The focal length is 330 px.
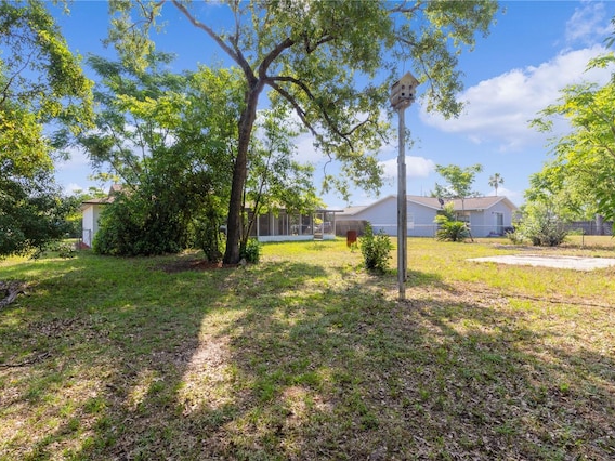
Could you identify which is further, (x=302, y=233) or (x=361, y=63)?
(x=302, y=233)

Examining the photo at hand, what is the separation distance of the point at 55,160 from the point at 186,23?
16.5 feet

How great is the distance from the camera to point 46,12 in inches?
224

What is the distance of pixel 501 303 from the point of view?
18.3ft

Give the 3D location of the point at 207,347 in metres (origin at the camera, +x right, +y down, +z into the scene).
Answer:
(-1.14, 1.33, 3.71)

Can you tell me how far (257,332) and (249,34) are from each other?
839cm

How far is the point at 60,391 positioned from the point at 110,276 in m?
6.27

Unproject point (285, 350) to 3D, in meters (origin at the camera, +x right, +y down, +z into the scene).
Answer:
(-0.25, 1.31, 3.61)

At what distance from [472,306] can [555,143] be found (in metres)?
9.78

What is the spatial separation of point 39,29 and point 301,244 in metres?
15.4

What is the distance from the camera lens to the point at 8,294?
6.05m

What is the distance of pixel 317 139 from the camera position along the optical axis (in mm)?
10131

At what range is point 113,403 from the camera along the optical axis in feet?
8.48

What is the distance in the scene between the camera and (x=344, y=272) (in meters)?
8.76

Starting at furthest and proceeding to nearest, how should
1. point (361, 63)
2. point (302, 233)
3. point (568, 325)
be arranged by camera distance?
point (302, 233) → point (361, 63) → point (568, 325)

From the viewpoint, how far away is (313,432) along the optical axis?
2.27 m

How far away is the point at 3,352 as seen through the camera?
11.7 ft

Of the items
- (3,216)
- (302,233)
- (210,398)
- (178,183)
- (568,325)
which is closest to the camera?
(210,398)

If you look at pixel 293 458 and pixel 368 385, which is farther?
pixel 368 385

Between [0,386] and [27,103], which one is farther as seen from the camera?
[27,103]

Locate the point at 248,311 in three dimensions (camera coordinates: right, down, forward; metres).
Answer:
(-0.95, 1.28, 5.23)

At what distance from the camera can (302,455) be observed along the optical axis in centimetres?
207

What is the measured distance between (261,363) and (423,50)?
326 inches
